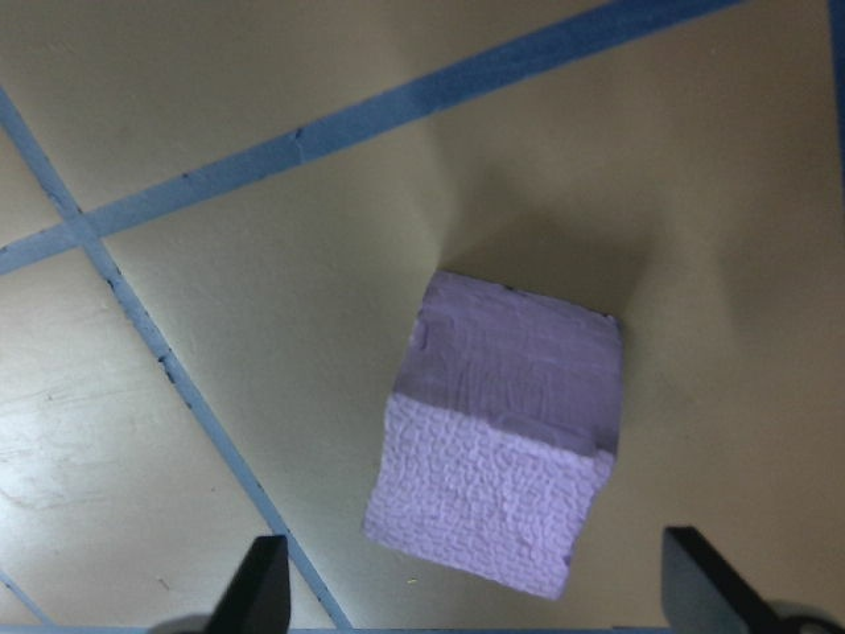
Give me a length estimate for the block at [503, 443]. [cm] 8.1 centimetres
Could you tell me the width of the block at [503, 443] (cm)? 5.2 centimetres
